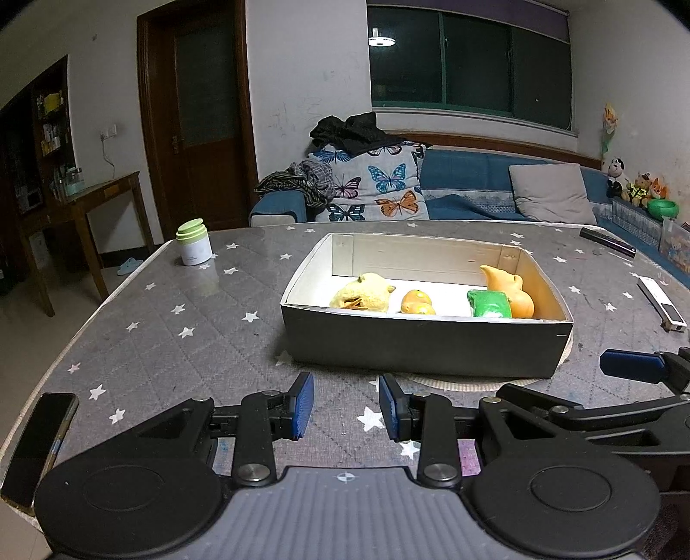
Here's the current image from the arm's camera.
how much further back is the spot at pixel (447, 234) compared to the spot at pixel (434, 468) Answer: Close to 56.4 cm.
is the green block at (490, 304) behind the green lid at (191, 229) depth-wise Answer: no
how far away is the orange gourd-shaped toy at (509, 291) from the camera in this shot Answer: That's 33.9 cm.
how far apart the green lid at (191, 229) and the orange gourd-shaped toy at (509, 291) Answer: Roughly 52.5 cm in a straight line.
